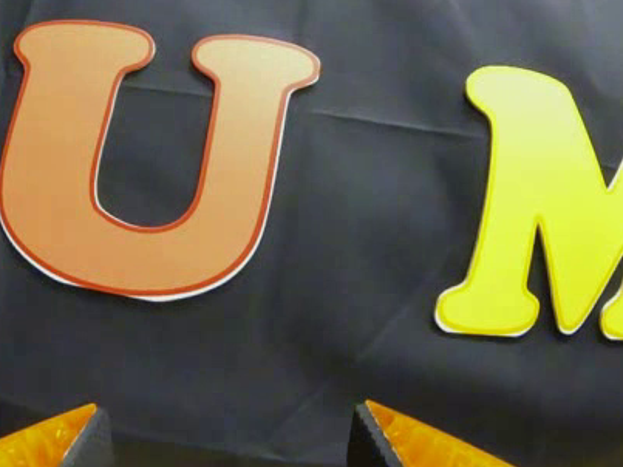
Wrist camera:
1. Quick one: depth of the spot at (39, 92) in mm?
Maybe 421mm.
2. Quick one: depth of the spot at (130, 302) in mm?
Maybe 423mm.
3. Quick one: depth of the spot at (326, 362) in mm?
Maybe 441mm.
